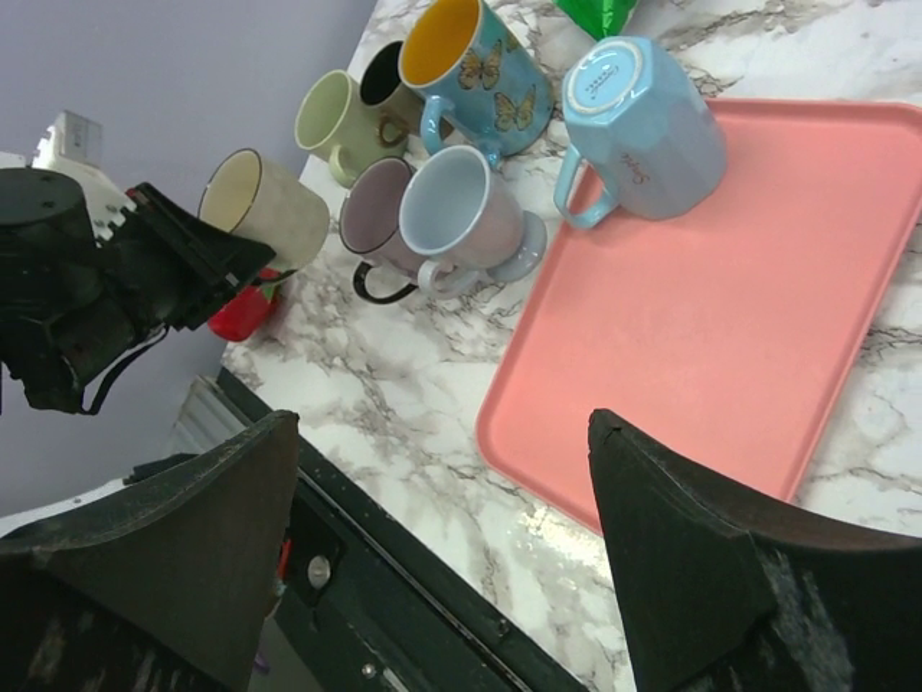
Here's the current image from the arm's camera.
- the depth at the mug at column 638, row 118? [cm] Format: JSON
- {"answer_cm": 32.2}
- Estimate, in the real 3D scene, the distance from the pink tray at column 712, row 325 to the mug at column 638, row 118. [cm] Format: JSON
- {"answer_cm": 13.8}
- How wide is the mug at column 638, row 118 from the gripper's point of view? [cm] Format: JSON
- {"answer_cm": 9.4}
